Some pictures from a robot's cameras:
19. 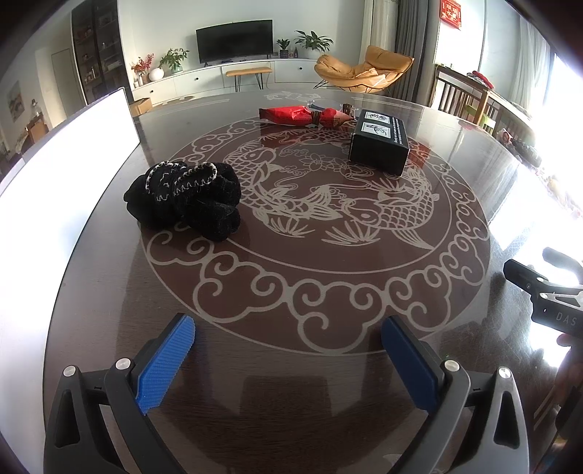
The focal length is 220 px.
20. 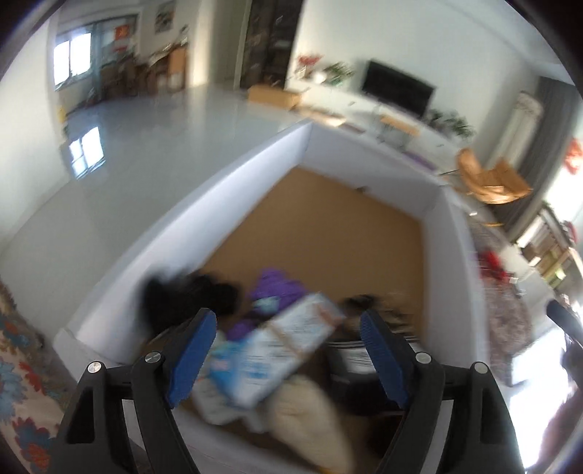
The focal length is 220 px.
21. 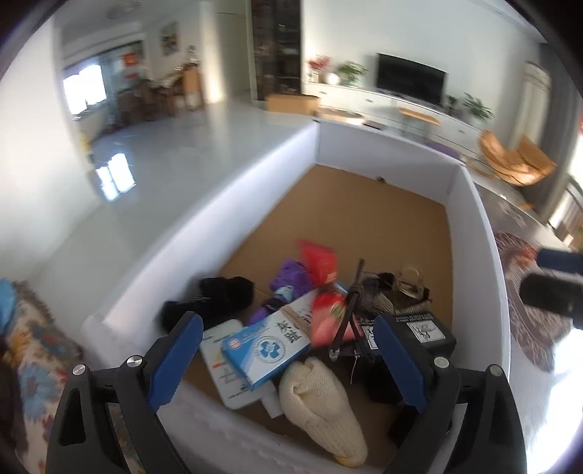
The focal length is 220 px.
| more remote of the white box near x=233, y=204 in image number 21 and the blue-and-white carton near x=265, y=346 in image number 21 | the white box |
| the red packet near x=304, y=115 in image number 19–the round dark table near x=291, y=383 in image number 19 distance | 284 mm |
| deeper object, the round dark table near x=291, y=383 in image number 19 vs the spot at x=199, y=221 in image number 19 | the spot at x=199, y=221 in image number 19 |
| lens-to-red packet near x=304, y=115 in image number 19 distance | 250 mm |
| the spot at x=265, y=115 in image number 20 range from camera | 2155 mm |
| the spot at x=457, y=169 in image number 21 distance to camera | 302 mm |
